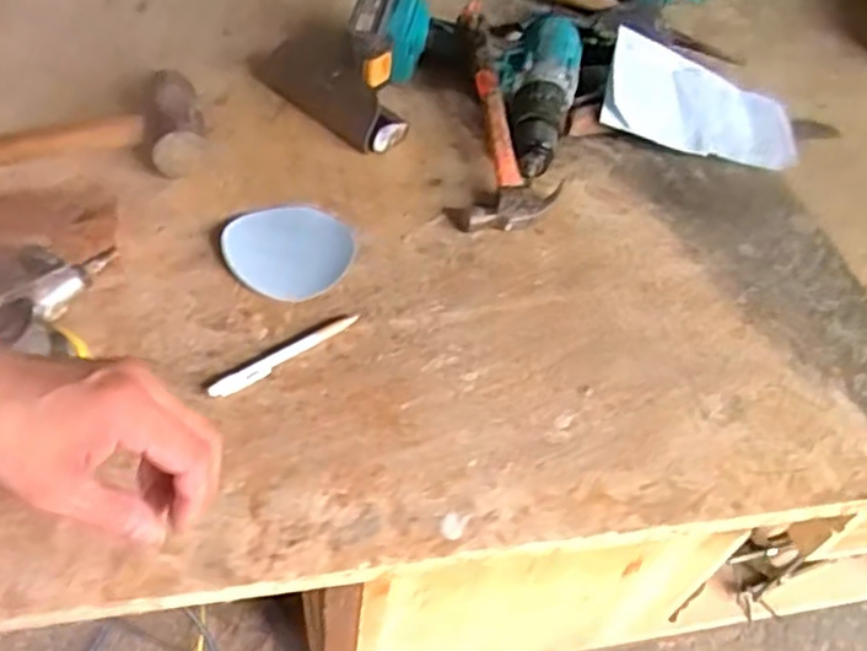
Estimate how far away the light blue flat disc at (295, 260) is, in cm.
70.0
